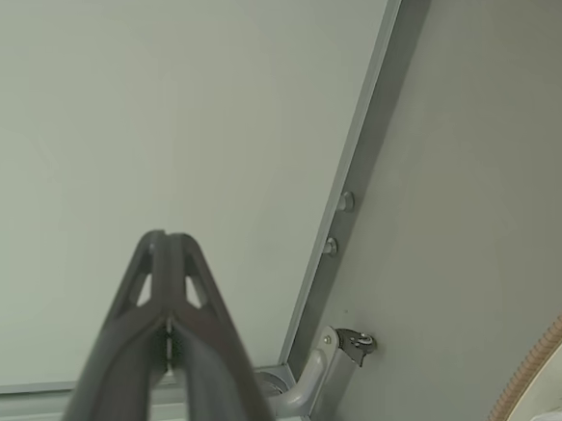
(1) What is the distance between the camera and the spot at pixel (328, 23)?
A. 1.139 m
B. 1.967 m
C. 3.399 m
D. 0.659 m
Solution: D.
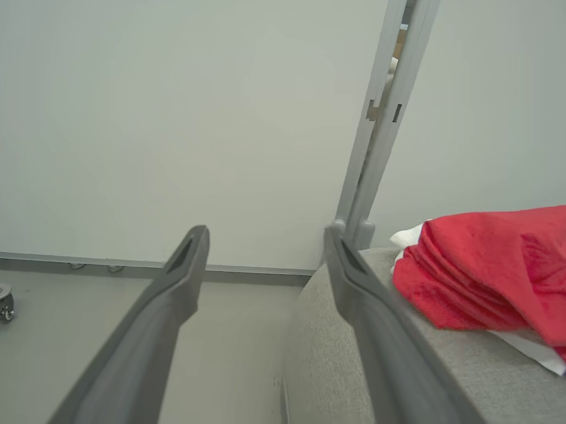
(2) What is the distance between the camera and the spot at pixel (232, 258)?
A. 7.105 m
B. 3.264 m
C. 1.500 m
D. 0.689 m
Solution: D.
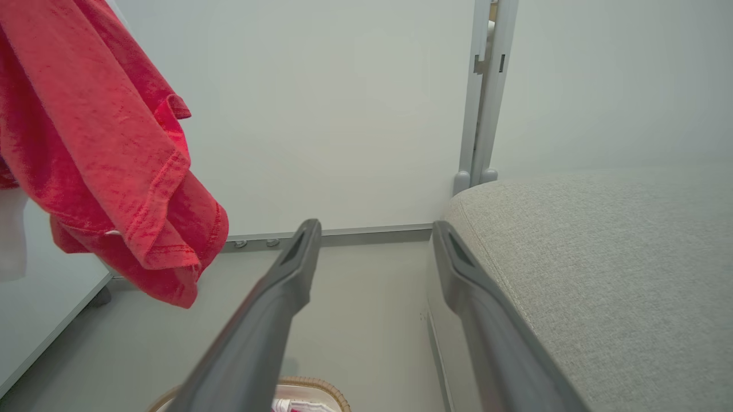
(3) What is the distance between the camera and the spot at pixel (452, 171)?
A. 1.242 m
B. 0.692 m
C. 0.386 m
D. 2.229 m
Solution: B.
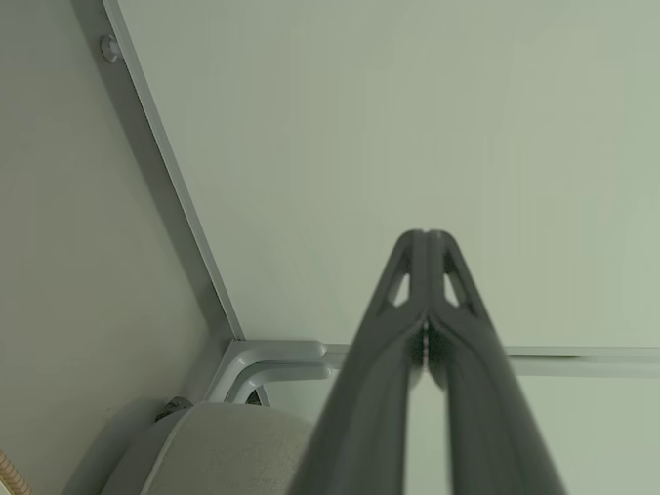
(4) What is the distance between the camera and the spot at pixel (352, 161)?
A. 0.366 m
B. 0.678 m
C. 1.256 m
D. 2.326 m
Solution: B.
